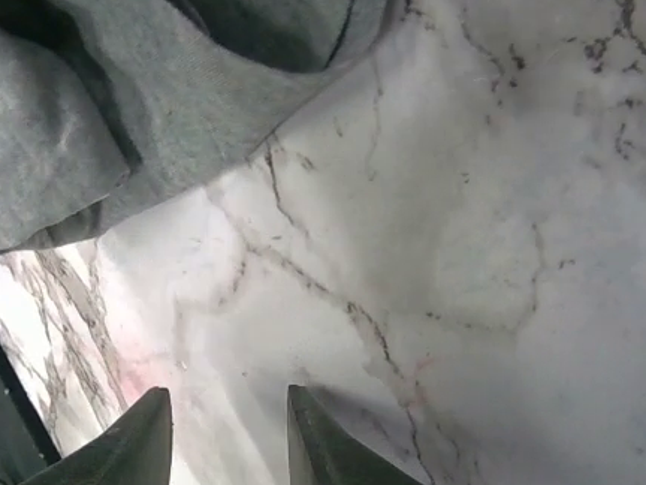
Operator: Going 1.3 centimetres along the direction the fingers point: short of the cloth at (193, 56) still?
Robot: Yes
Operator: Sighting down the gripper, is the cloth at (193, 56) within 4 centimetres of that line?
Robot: No
